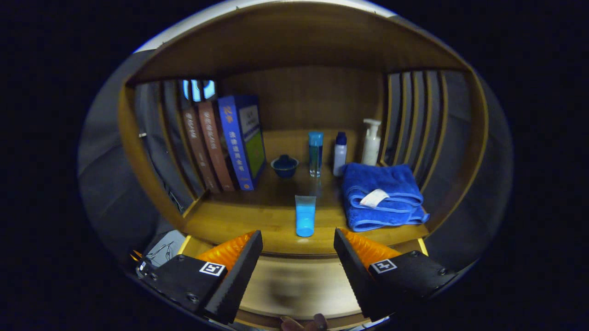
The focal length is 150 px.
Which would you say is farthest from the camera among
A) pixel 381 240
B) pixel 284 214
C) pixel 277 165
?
pixel 277 165

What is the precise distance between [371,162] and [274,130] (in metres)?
0.34

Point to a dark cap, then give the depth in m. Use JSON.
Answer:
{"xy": [341, 139], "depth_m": 0.404}

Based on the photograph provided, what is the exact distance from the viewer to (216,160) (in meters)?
0.35

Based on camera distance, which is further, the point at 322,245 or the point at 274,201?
the point at 274,201

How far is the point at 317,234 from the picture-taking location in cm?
26.8

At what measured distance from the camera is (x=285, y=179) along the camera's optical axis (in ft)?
1.45

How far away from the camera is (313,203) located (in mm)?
319

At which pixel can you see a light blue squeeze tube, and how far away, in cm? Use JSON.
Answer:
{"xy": [305, 215], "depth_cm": 28.5}

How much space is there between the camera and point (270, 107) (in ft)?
1.52

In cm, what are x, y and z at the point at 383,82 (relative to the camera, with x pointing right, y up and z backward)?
(30.0, 36.0, -37.9)

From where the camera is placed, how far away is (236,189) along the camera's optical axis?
1.324 feet

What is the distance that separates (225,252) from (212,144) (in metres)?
0.32

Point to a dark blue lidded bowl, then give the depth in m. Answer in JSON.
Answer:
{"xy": [284, 165], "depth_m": 0.450}

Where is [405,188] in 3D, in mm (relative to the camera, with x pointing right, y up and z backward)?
(233, -42, -266)

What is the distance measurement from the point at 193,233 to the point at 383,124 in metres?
0.67

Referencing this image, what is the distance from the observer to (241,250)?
0.10 m

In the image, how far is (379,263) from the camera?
0.07 meters

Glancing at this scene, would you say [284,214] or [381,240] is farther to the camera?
[284,214]

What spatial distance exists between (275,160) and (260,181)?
0.291 feet

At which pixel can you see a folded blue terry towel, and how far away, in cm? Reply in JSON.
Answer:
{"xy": [381, 195], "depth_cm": 25.4}

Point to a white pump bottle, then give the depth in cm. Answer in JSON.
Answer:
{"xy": [371, 141], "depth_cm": 38.6}

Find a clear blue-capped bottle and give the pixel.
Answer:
(315, 154)
